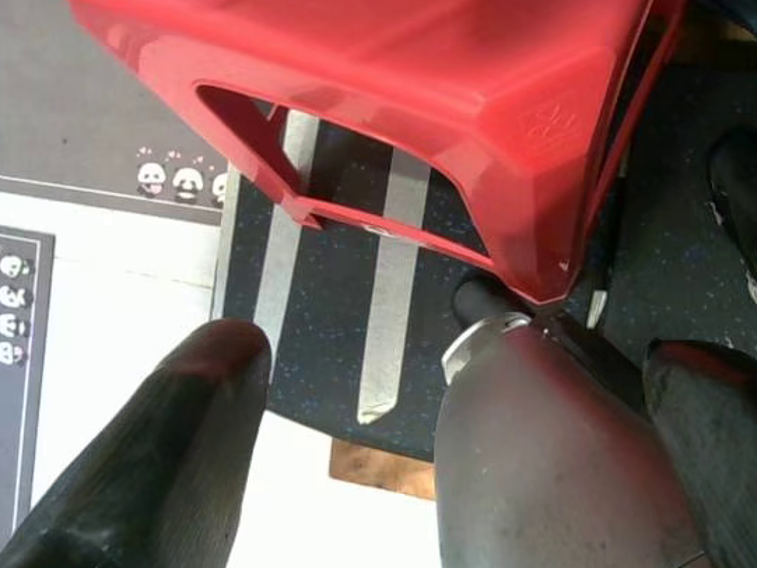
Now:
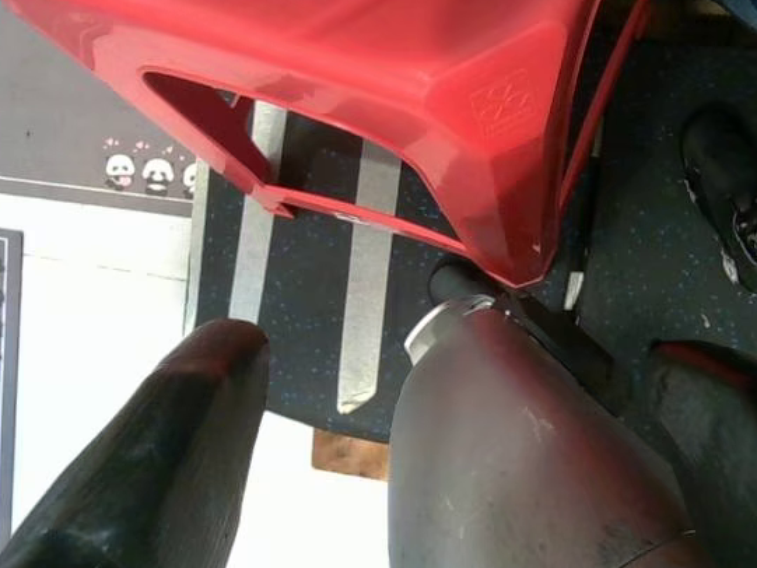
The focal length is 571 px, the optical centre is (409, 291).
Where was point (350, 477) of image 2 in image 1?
[367, 488]
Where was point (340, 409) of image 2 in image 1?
[360, 419]
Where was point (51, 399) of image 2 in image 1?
[74, 400]
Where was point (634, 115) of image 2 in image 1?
[661, 137]
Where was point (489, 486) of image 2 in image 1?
[548, 491]
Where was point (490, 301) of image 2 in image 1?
[525, 319]
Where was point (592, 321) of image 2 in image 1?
[616, 339]
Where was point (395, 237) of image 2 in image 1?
[421, 250]
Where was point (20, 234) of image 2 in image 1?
[52, 237]
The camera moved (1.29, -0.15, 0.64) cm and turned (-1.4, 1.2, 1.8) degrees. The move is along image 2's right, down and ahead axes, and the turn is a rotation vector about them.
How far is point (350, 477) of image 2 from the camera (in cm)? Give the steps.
Same point in image 1: (367, 488)
Lens distortion: small
With the camera's turn undone = (367, 488) rotated by (1.4, -1.2, -1.8) degrees = (361, 474)
Parallax in x = 361 - 350 = 11 px
Pixels from centre = 361 - 409 = -48 px
Depth = (focal length * move right - pixels from centre * move ahead) / parallax = (571 * 1.29 - (-48) * 0.64) / 11 = (736.59 - (-30.72)) / 11 = 767.31 / 11 = 69.8 cm
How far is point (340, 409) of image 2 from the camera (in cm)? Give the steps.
Same point in image 1: (360, 419)
Lens distortion: small
With the camera's turn undone = (360, 419) rotated by (1.4, -1.2, -1.8) degrees = (352, 406)
Parallax in x = 352 - 340 = 12 px
Pixels from centre = 352 - 409 = -57 px
Depth = (focal length * move right - pixels from centre * move ahead) / parallax = (571 * 1.29 - (-57) * 0.64) / 12 = (736.59 - (-36.48)) / 12 = 773.07 / 12 = 64.4 cm
